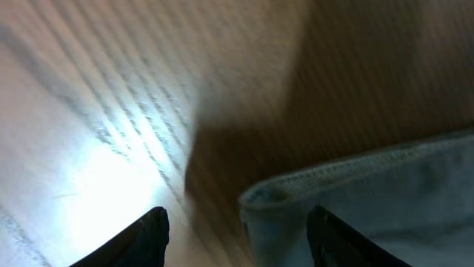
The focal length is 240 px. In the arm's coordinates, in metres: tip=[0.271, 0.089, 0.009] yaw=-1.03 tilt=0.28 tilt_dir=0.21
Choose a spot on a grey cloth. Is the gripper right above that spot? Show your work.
Grey cloth: pixel (397, 191)
Going straight down, the gripper lands at: (232, 195)
Error right in the picture ≈ 0.086 m
Error up in the picture ≈ -0.001 m
Picture right, in the arm's axes = (cos(yaw), sin(yaw)) = (cos(-1.03), sin(-1.03)) = (0.515, -0.857)
Picture up, in the arm's axes = (-sin(yaw), cos(yaw)) = (0.857, 0.515)
Move = error right · picture right + error up · picture up = 0.086 · (0.515, -0.857) + (-0.001) · (0.857, 0.515) = (0.043, -0.074) m
Goal = tip + move = (0.271, 0.089) + (0.043, -0.074) = (0.314, 0.015) m
Distance to move = √(0.043² + (-0.074)²) = 0.086 m
Lined up (within 0.02 m)? 0.086 ≥ 0.02, so no
